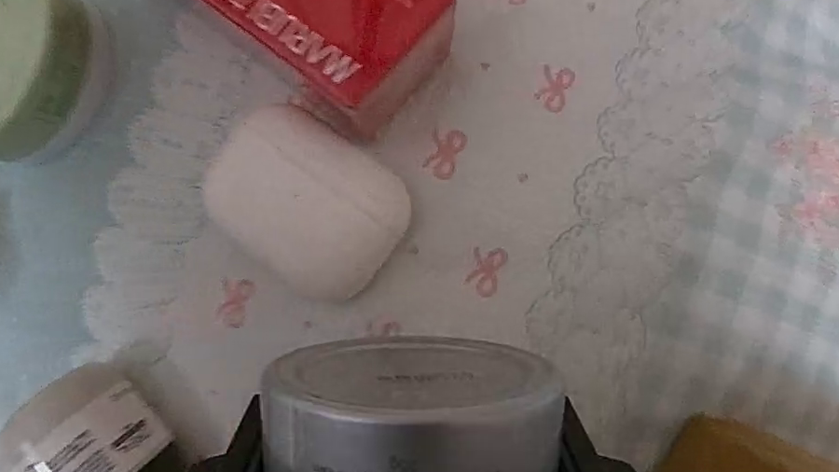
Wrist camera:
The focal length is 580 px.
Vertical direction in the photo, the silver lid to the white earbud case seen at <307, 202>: up.
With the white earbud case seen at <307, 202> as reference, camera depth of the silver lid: closer.
